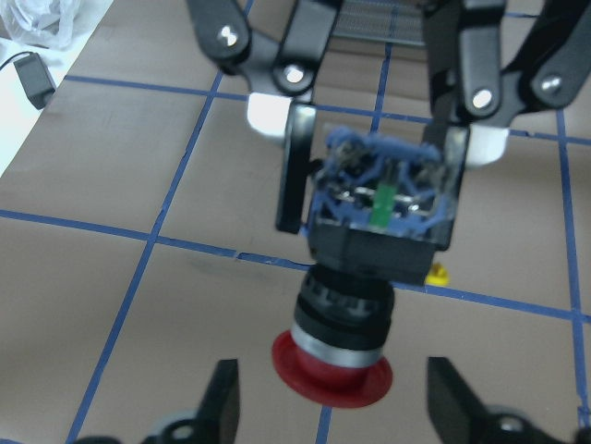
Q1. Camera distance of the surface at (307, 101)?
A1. About 18.1 centimetres.

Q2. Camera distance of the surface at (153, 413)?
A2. About 42.4 centimetres.

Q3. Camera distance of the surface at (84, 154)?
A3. About 57.9 centimetres.

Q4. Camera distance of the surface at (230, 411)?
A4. About 13.2 centimetres.

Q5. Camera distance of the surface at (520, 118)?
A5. About 57.3 centimetres.

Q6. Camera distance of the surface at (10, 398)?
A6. About 43.6 centimetres.

